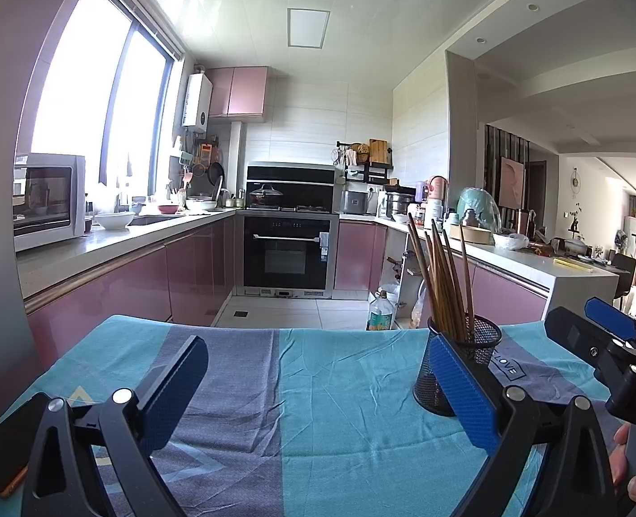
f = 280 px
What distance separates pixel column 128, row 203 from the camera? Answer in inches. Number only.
53.6
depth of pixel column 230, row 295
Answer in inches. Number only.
96.8
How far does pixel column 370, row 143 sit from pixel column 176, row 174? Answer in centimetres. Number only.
206.4
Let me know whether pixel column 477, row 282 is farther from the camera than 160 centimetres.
no
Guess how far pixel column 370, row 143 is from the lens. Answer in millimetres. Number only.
2878
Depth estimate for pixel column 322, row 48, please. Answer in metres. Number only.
1.998
